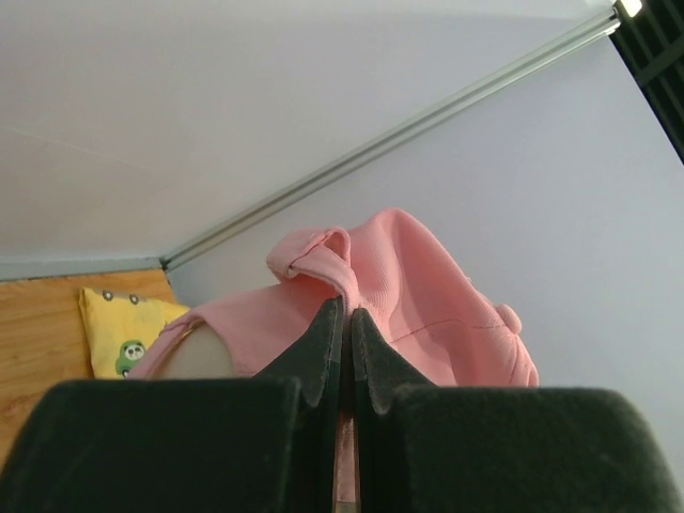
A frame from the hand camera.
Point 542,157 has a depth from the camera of 74.2 cm.
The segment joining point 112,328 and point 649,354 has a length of 88.2 cm.
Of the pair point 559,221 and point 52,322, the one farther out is point 559,221.
